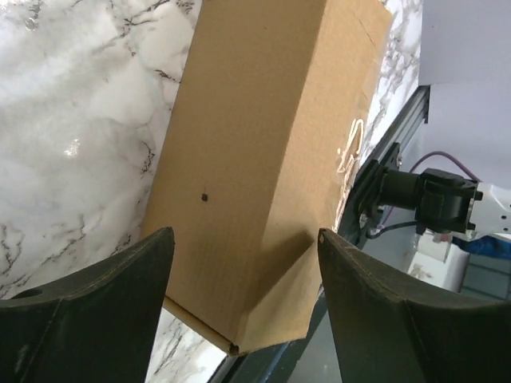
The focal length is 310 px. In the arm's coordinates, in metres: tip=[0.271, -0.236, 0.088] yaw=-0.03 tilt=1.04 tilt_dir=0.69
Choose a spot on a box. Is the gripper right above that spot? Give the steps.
Box: at (277, 71)
Going straight down, the gripper lands at: (244, 234)
Error right in the picture ≈ 0.019 m
Error up in the picture ≈ 0.075 m
Picture right, in the arm's axes = (cos(yaw), sin(yaw)) = (cos(-0.03), sin(-0.03)) = (1.000, -0.030)
Picture up, in the arm's axes = (-sin(yaw), cos(yaw)) = (0.030, 1.000)
Move = error right × picture right + error up × picture up = 0.019 × (1.000, -0.030) + 0.075 × (0.030, 1.000) = (0.021, 0.074) m
New position = tip + move = (0.271, -0.236) + (0.021, 0.074) = (0.292, -0.162) m
Length of the move = √(0.021² + 0.074²) = 0.077 m
Lined up (within 0.02 m)? 0.077 ≥ 0.02, so no
